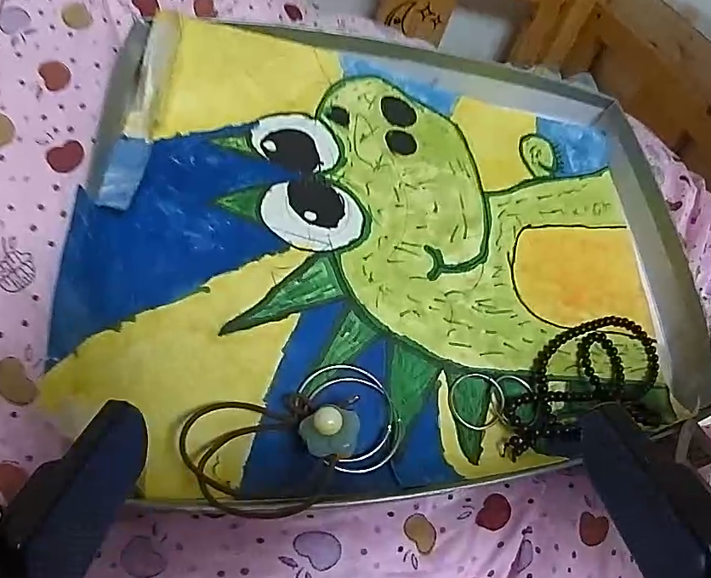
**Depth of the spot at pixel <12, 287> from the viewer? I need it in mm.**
~194 millimeters.

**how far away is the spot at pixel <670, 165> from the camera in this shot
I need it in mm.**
~454 millimeters.

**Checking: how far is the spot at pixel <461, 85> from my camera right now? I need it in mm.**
~332 millimeters.

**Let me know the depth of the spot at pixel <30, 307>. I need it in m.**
~0.197 meters.

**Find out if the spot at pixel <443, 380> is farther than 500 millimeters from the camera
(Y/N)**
N.

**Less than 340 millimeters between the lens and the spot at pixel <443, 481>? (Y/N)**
Y.

